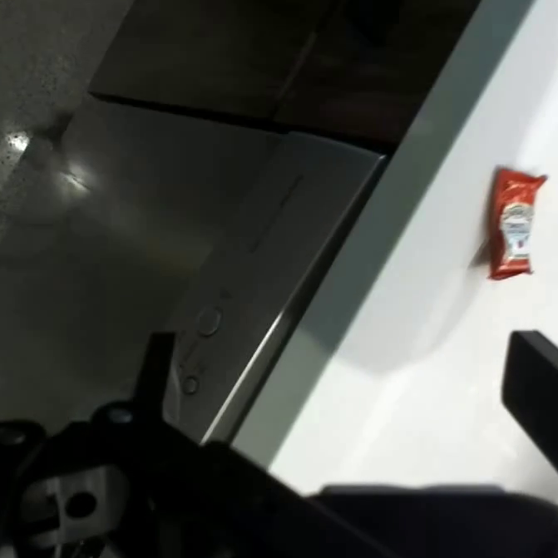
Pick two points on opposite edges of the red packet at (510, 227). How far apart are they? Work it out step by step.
True size ≈ 6.3 cm
Edge pixels: (502, 278), (520, 171)
Apparent size = √((520 − 502)² + (278 − 171)²) = 109 px
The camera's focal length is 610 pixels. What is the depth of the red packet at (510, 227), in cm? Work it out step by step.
Distance = focal length × true size / apparent size = 610 × 6.3 / 109 = 35.3 cm
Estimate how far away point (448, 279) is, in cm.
35.7
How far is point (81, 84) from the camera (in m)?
1.051
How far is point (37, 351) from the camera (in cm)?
67.4
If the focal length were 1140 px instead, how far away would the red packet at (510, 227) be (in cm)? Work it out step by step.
Distance = focal length × true size / apparent size = 1140 × 6.3 / 109 = 65.9 cm
